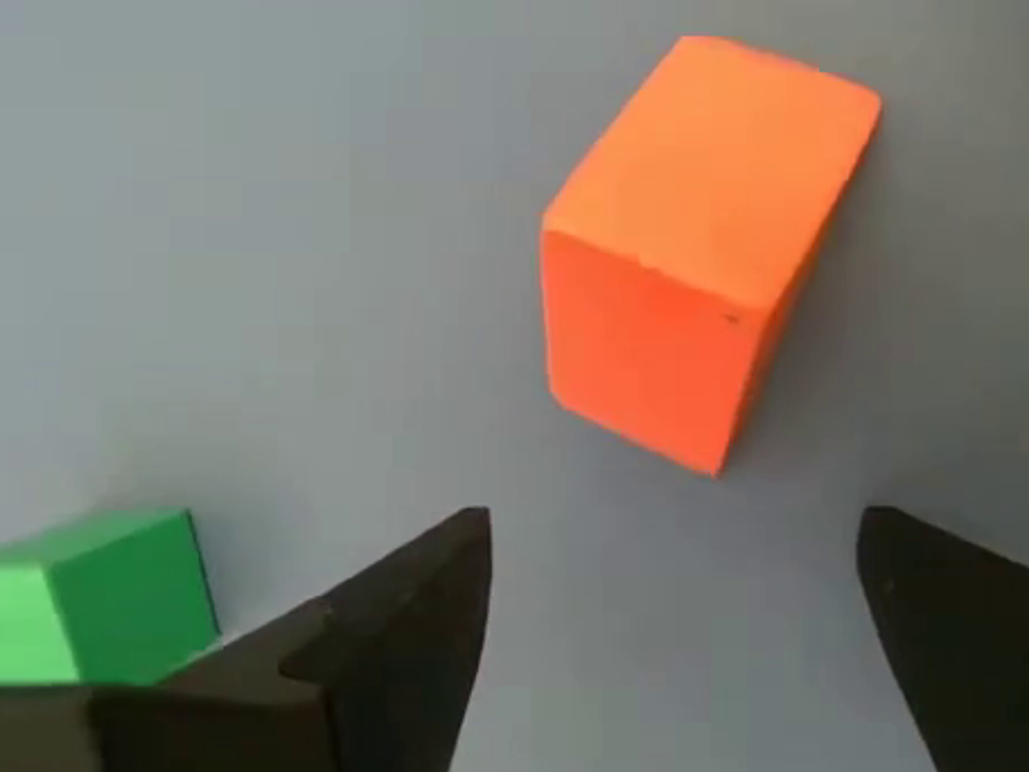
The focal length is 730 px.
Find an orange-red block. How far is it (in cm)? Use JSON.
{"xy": [705, 249], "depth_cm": 8.4}
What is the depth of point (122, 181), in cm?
14.5
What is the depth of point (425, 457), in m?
0.135
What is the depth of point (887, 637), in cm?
9.7
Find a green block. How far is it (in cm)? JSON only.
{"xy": [75, 592], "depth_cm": 13.6}
